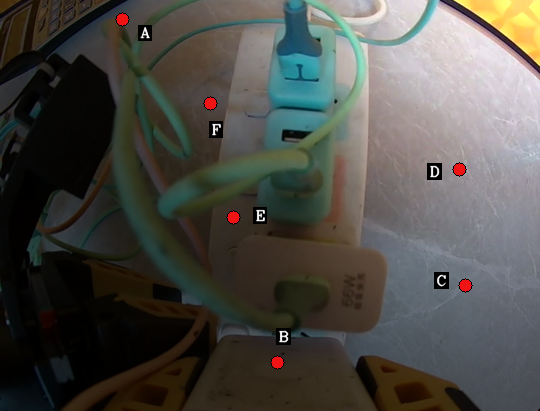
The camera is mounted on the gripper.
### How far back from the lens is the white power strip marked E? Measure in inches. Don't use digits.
six inches

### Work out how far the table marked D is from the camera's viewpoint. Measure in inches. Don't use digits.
seven inches

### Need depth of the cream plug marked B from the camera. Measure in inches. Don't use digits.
three inches

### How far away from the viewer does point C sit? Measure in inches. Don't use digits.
seven inches

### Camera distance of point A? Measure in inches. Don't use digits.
seven inches

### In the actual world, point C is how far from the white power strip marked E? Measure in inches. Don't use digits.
seven inches

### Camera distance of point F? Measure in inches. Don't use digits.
seven inches

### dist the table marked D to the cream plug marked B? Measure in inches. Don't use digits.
seven inches

